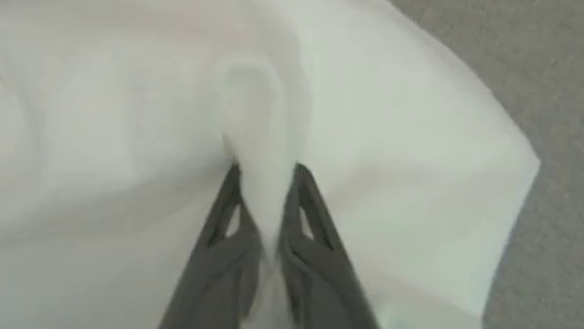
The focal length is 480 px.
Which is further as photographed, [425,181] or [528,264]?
[528,264]

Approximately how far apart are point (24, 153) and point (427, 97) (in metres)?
0.11

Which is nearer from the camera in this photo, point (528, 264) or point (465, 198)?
point (465, 198)

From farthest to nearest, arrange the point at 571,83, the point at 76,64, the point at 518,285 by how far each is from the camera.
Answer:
1. the point at 571,83
2. the point at 518,285
3. the point at 76,64

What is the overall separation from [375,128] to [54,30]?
0.09 meters

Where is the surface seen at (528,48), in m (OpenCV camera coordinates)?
(0.091, -0.045, 0.190)

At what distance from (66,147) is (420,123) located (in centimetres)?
9.6

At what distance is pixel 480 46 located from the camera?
18.5 centimetres

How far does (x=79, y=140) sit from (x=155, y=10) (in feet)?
0.14

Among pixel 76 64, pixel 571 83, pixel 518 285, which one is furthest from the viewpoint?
pixel 571 83

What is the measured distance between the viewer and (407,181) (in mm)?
134

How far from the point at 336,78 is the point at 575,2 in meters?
0.13

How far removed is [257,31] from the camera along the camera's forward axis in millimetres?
132

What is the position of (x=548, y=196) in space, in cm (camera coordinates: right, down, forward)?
(9.1, 1.1, 18.0)

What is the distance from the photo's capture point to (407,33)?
0.458ft

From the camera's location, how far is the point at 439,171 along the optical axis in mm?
137

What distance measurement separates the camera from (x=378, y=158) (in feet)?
0.44

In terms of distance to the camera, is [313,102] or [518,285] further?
[518,285]

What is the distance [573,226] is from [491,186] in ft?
0.20

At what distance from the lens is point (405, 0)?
0.18m

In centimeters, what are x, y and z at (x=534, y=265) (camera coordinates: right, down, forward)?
(8.2, 3.4, 17.4)

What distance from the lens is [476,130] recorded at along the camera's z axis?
13.8 centimetres

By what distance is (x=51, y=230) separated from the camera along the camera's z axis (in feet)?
0.44
